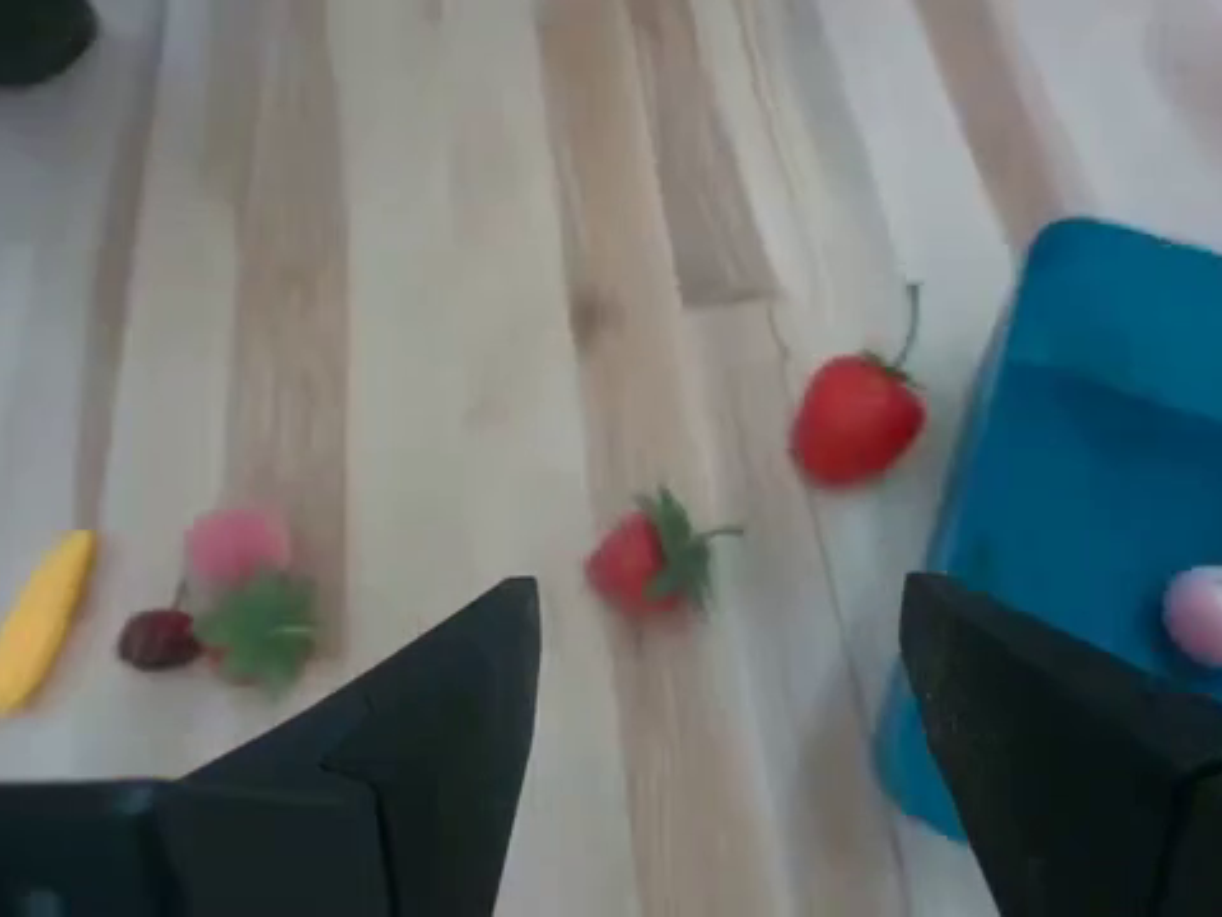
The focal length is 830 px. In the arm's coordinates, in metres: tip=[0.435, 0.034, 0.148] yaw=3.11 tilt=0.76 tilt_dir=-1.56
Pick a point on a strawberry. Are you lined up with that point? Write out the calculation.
Strawberry: at (653, 561)
Spot straight below the gripper: (697, 728)
Error right in the picture ≈ -0.013 m
Error up in the picture ≈ 0.047 m
Picture right, in the arm's axes = (cos(yaw), sin(yaw)) = (cos(3.11), sin(3.11)) = (-1.000, 0.032)
Picture up, in the arm's axes = (-sin(yaw), cos(yaw)) = (-0.032, -1.000)
Move = error right · picture right + error up · picture up = -0.013 · (-1.000, 0.032) + 0.047 · (-0.032, -1.000) = (0.011, -0.047) m
New position = tip + move = (0.435, 0.034) + (0.011, -0.047) = (0.446, -0.013) m
Length of the move = √(0.011² + (-0.047)²) = 0.048 m
Lined up (within 0.02 m)? 0.048 ≥ 0.02, so no
